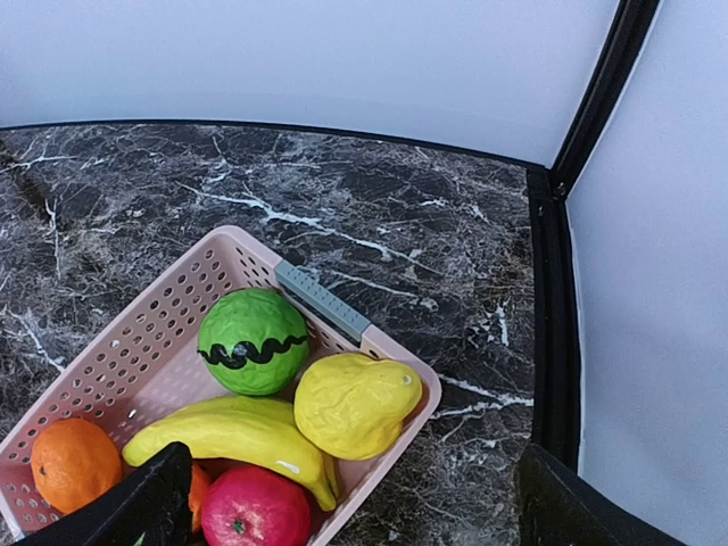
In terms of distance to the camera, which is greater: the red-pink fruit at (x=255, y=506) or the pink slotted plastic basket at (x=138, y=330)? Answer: the pink slotted plastic basket
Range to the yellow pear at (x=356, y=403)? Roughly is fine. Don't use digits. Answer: twenty-two centimetres
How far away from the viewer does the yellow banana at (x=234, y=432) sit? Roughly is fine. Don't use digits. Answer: twenty-three centimetres
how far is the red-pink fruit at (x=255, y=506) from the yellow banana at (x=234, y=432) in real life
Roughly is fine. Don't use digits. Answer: five centimetres
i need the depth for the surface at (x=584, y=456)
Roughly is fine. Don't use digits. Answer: twenty-eight centimetres
